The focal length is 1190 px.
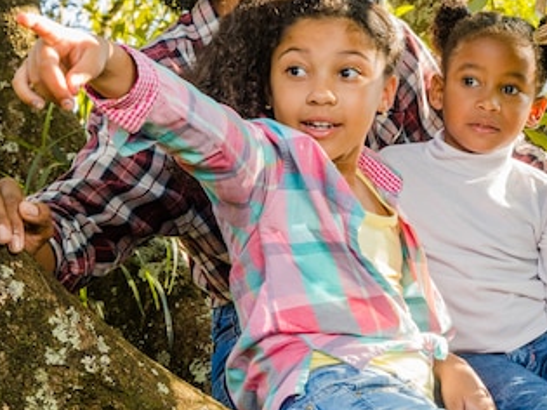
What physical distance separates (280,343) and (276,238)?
0.16 metres

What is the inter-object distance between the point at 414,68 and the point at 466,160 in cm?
25

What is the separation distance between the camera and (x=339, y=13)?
7.01 feet

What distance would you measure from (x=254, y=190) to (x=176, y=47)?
0.72 meters

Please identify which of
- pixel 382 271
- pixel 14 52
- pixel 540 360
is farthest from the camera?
pixel 14 52

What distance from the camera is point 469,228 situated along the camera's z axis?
2.41 m

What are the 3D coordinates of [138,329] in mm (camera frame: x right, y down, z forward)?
(-306, 281, 2727)

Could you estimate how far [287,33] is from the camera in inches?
83.4

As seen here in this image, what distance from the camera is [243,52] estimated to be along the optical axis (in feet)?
6.98

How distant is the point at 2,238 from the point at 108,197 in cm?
74

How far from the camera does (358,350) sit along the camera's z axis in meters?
1.81

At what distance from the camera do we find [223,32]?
2195 millimetres

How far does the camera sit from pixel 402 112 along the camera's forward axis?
2.64 metres

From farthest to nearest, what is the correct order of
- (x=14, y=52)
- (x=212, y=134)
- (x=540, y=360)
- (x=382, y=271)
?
(x=14, y=52)
(x=540, y=360)
(x=382, y=271)
(x=212, y=134)

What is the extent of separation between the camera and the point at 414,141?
2661mm

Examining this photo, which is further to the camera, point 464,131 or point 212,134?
point 464,131

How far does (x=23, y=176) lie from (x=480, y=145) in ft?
3.77

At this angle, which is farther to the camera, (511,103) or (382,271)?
(511,103)

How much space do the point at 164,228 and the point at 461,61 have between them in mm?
779

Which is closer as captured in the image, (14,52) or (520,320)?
(520,320)

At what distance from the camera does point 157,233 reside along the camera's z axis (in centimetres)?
220

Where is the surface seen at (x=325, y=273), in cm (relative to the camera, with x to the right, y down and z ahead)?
(8, 11, 186)

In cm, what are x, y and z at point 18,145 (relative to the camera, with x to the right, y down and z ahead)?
(-63, -15, 299)
